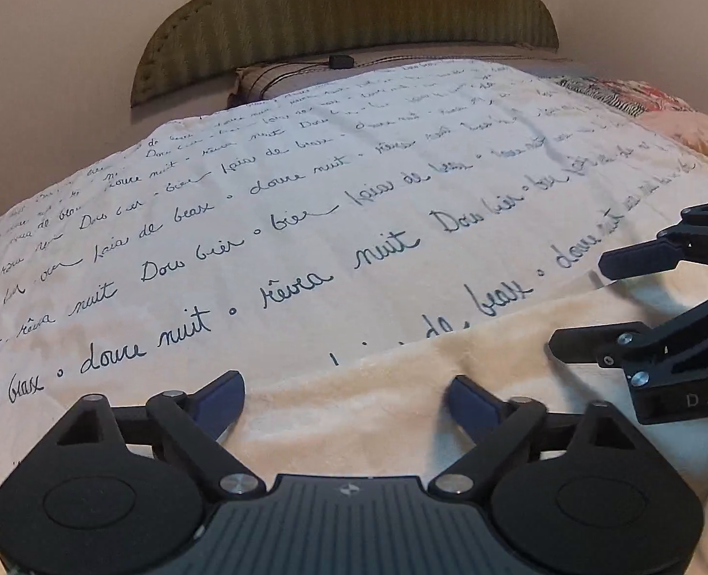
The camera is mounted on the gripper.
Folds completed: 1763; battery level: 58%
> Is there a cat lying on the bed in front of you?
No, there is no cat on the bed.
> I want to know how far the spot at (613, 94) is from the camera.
693 millimetres
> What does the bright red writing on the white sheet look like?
The writing on the sheet is dark rather than bright red, and it looks like cursive handwriting.
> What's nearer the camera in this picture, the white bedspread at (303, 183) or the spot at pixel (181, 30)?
the white bedspread at (303, 183)
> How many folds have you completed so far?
1763 folds
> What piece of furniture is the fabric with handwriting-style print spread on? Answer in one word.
Bed
